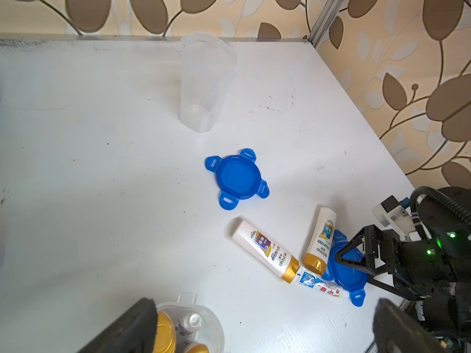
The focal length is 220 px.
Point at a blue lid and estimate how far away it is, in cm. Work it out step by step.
Position in the image: (240, 182)
Endpoints: (217, 184), (258, 169)
Apparent span = √((258 − 217)² + (184 − 169)²) = 44 px
Actual span ≈ 8.4 cm
Depth = focal length × actual span / apparent span = 220 × 8.4 / 44 = 42.0 cm
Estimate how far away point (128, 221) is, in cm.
31.6
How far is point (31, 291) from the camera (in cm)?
25.0
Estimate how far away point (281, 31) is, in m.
0.694
